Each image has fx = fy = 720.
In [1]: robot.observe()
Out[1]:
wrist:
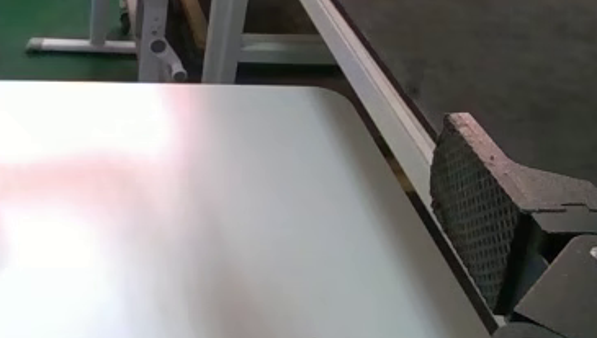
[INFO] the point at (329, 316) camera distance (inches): 28
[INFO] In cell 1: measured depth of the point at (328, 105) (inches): 40
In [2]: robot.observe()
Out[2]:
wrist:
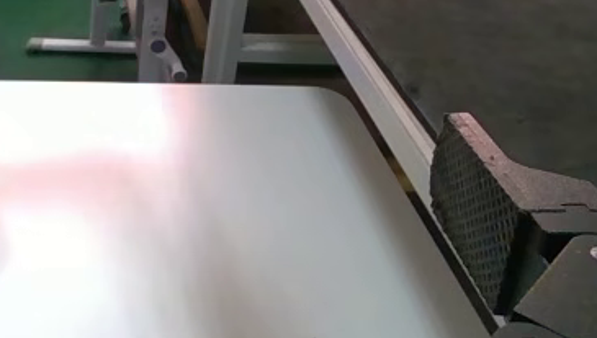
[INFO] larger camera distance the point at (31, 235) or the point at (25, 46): point at (25, 46)
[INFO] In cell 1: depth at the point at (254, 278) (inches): 29
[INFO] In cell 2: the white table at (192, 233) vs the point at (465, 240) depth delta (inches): 24
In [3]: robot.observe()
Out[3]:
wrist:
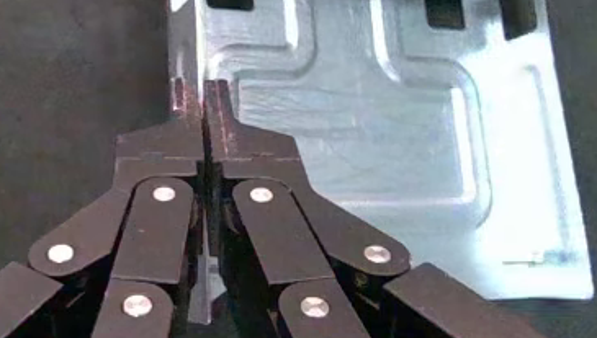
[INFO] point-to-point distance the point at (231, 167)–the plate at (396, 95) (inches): 3
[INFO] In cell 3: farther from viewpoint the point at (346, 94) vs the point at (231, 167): point at (346, 94)
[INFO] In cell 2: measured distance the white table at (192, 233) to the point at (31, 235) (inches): 7
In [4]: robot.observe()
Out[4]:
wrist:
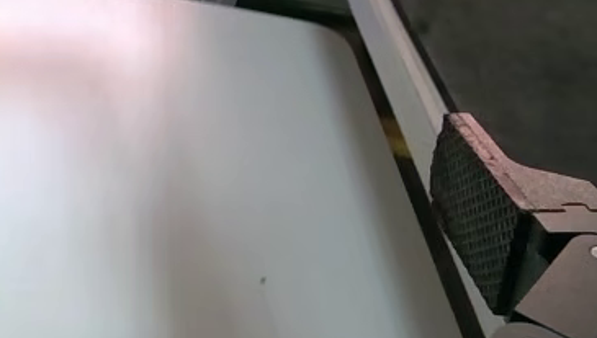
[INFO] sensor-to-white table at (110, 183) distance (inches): 25
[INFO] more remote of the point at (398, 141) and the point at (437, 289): point at (398, 141)
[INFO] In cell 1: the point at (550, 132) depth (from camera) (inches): 24
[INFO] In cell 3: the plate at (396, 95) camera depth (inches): 8
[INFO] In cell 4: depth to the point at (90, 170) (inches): 25
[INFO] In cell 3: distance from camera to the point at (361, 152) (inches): 7
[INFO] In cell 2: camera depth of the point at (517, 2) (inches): 32
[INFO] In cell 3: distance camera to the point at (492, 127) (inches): 8
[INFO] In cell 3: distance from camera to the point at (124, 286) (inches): 4
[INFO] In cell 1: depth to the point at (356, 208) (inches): 33
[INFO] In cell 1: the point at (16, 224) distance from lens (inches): 28
